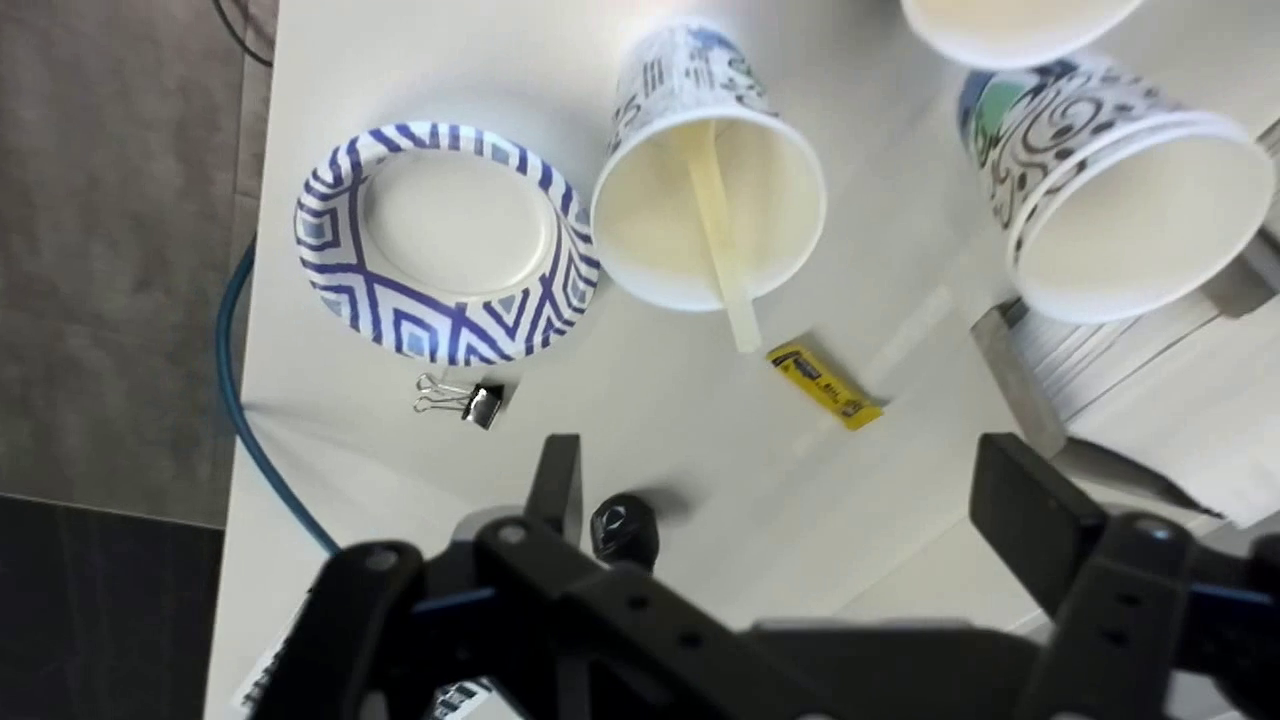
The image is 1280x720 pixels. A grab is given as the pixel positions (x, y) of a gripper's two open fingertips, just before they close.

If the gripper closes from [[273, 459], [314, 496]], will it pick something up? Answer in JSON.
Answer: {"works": false, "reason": "finger_hits_object"}

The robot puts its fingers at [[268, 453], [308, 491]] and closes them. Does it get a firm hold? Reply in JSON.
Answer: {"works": false, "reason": "finger_hits_object"}

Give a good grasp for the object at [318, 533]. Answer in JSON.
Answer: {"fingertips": [[261, 481], [317, 463]]}

